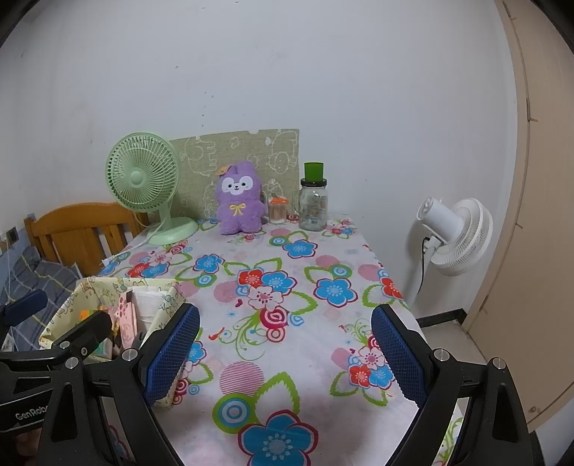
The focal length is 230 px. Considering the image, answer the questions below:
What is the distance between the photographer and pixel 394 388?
0.222 metres

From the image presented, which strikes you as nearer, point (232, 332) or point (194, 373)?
point (194, 373)

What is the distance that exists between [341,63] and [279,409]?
85.0 centimetres

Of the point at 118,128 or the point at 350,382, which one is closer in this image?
the point at 350,382

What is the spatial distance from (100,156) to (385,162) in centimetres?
105.3

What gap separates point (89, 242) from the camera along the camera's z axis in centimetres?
74.2

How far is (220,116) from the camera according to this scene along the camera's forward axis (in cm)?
63.8

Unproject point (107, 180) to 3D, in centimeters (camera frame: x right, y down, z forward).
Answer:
(-48.0, -14.8, 47.0)

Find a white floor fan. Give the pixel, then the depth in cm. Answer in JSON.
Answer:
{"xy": [451, 236], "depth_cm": 62.3}

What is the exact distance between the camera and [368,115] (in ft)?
2.134

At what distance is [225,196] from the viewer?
0.638m

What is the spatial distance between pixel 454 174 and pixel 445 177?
0.056 meters

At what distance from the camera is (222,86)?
0.596 meters

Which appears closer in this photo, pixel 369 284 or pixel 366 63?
pixel 369 284

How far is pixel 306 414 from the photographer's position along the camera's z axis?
0.670ft

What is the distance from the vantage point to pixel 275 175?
73.0 centimetres

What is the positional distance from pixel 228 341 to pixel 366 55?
0.859 m

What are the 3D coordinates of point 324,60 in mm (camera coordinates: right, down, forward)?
(118, -545, 570)
